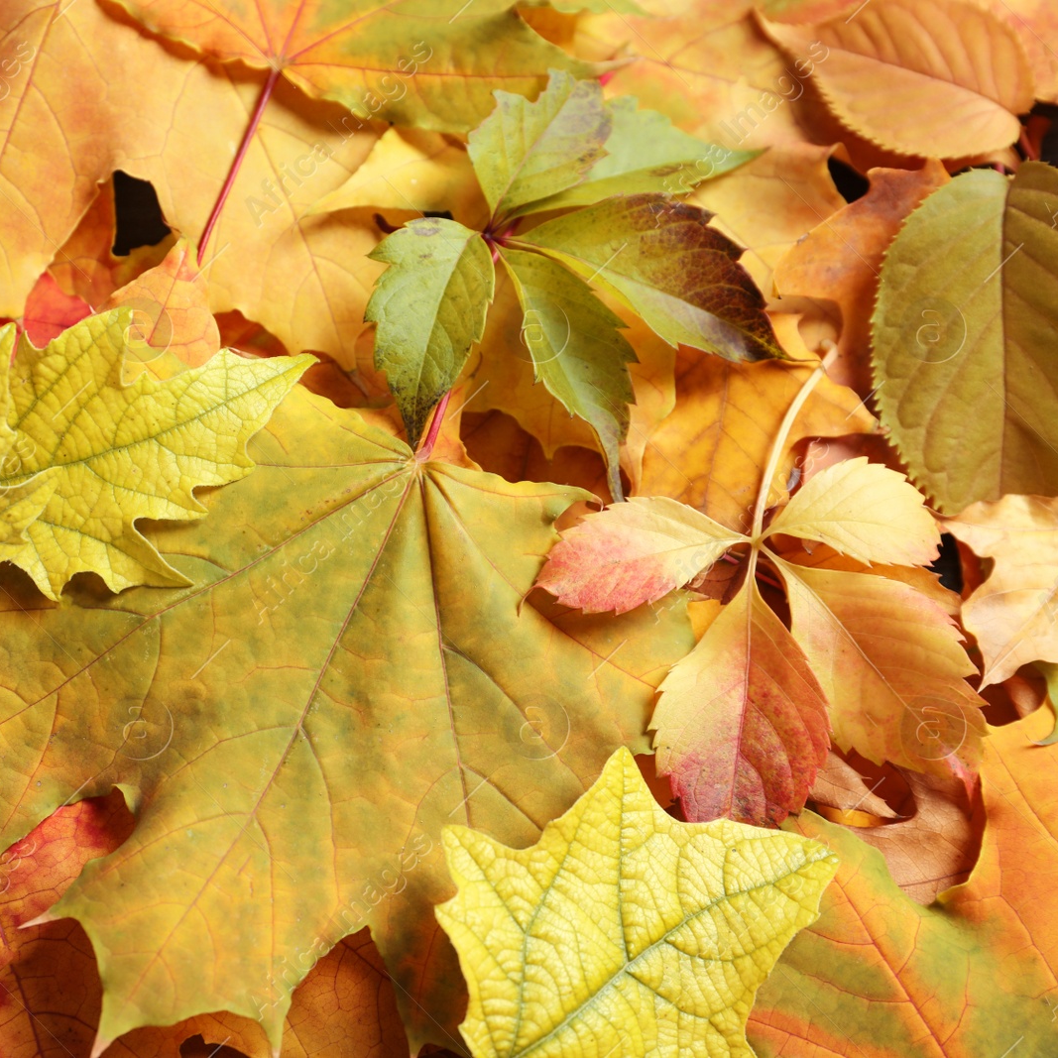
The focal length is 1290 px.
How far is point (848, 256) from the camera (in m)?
0.257
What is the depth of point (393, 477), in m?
0.233
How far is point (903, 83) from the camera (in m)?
0.265
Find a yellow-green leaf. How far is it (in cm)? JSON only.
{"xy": [126, 447], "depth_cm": 21.9}
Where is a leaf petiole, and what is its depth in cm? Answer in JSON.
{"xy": [237, 162], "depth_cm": 24.3}
